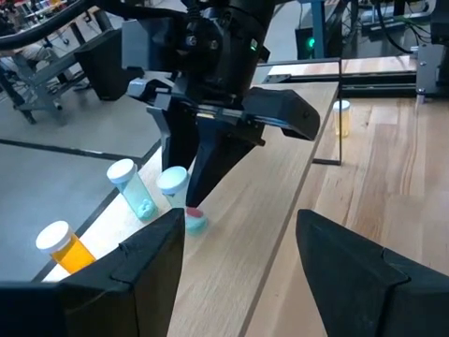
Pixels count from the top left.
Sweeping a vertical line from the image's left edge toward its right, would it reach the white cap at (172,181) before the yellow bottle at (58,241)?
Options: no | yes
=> no
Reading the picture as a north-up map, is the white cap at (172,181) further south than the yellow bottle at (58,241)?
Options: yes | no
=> no
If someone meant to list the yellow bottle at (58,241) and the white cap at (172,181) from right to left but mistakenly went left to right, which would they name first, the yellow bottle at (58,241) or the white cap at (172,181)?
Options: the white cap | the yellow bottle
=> the yellow bottle
